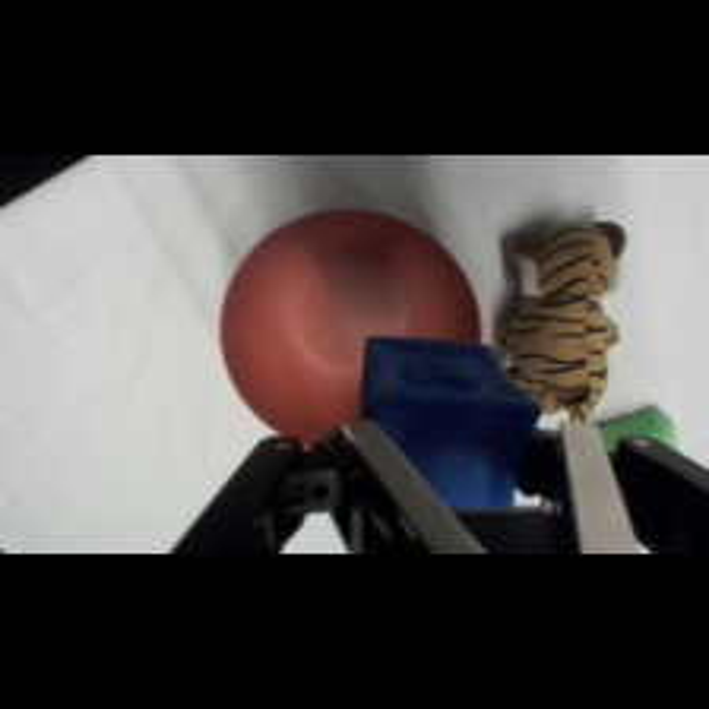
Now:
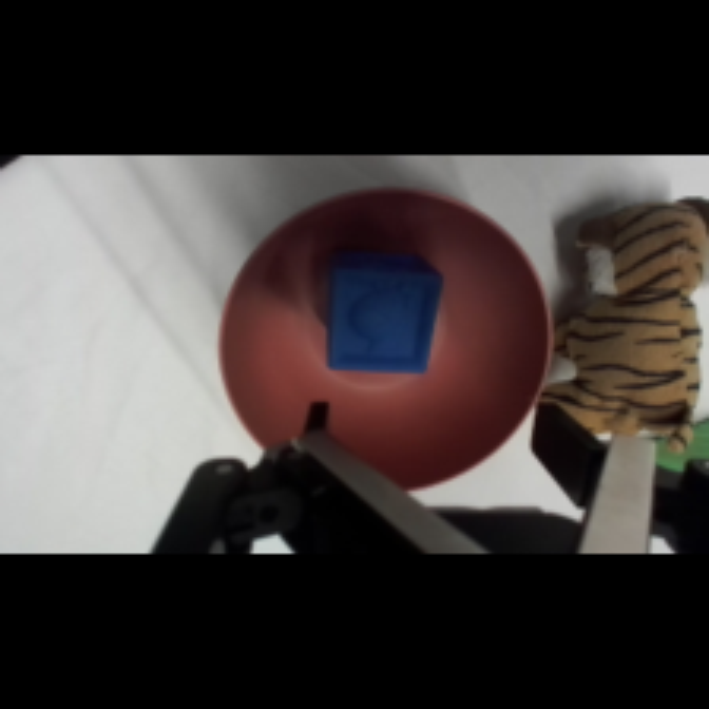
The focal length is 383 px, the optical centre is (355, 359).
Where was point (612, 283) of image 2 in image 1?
[536, 287]
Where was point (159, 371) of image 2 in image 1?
[171, 346]
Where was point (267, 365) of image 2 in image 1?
[258, 343]
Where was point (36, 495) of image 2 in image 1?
[63, 447]
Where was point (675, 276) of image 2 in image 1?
[582, 284]
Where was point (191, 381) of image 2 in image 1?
[197, 355]
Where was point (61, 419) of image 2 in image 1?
[89, 382]
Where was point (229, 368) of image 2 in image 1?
[226, 342]
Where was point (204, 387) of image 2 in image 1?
[207, 361]
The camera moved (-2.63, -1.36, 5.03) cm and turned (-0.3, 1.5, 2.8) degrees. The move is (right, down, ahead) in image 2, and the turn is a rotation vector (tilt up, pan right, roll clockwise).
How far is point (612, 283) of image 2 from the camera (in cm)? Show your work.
Match in image 1: (536, 287)
Lens distortion: small
Without the rotation = (536, 287) rotated by (0.3, -1.5, -2.8) degrees = (520, 277)
Shift in x = 520 − 612 = -92 px
Pixels from centre = 520 − 355 = 165 px
Depth = (focal length × move right − pixels from centre × move ahead) ÷ shift = (383 × (-2.63) − 165 × 5.03) ÷ (-92) = (-1007.29 − 829.95) ÷ (-92) = -1837.24 ÷ (-92) = 20.0 cm
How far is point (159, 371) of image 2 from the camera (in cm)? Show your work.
Match in image 1: (171, 346)
Lens distortion: small
Without the rotation = (171, 346) rotated by (0.3, -1.5, -2.8) degrees = (158, 353)
Shift in y = 353 − 371 = -18 px
Pixels from centre = 353 − 359 = -6 px
Depth = (focal length × move down − pixels from centre × move ahead) ÷ shift = (383 × (-1.36) − (-6) × 5.03) ÷ (-18) = (-520.88 − (-30.18)) ÷ (-18) = -490.7 ÷ (-18) = 27.3 cm
